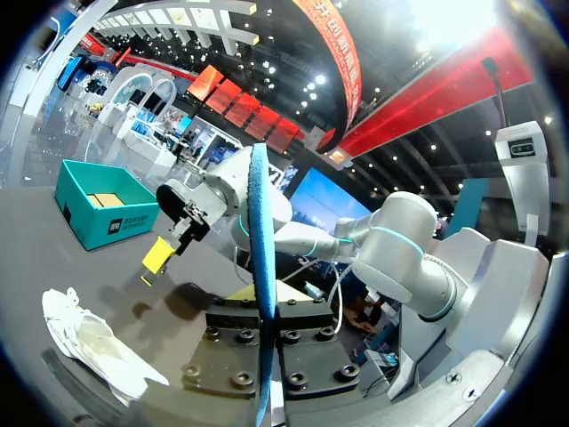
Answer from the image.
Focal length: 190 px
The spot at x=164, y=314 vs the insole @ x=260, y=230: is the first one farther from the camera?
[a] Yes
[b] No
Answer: a
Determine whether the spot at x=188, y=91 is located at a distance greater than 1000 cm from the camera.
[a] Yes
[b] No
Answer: b
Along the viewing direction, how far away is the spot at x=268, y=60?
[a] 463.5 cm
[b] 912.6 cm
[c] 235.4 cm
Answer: a
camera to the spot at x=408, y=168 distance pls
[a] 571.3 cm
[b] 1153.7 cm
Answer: a
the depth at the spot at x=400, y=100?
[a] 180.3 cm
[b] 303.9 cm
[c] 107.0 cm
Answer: b
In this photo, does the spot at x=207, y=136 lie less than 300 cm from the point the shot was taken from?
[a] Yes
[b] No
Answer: b
